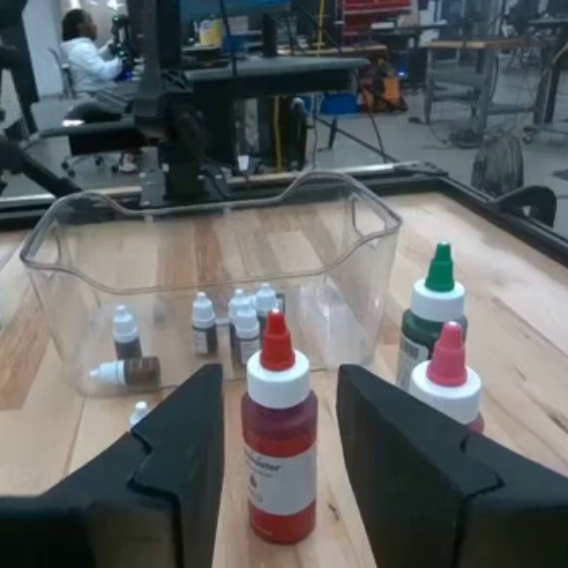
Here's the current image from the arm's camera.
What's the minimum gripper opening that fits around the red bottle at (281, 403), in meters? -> 0.032 meters
